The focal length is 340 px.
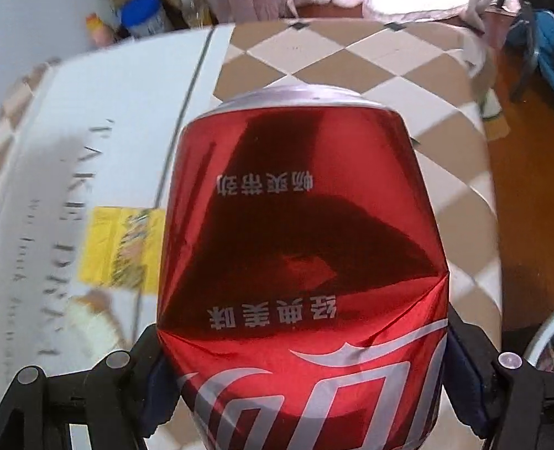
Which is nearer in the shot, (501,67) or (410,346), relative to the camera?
(410,346)

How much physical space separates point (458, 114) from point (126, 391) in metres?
0.229

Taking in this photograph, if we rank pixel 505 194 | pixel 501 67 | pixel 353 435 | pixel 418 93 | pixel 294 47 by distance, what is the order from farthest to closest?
1. pixel 501 67
2. pixel 505 194
3. pixel 294 47
4. pixel 418 93
5. pixel 353 435

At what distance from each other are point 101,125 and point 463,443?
341 mm

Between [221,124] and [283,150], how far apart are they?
0.059ft

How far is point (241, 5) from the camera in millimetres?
711

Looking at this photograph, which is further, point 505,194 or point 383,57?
point 505,194

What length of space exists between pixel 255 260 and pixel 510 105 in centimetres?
83.5

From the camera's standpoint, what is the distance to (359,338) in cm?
7.7

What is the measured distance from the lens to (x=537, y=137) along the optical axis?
59.7 centimetres

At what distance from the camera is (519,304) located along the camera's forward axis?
51.2cm

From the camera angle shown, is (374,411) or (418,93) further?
(418,93)

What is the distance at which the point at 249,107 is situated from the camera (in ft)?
0.274

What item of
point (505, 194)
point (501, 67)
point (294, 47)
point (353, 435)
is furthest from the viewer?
point (501, 67)

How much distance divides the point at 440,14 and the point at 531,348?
860 millimetres

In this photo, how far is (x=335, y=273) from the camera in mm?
80

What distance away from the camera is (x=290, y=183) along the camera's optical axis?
0.262 feet

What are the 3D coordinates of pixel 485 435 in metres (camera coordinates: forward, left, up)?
(0.060, -0.048, -0.053)

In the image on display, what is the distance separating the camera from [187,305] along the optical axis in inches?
3.21

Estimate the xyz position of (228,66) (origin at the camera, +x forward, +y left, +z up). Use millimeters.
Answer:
(246, 41, 123)

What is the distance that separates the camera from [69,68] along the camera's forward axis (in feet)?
1.006

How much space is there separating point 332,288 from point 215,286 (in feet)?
0.091

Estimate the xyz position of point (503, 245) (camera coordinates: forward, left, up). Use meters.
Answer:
(0.554, -0.433, -0.047)
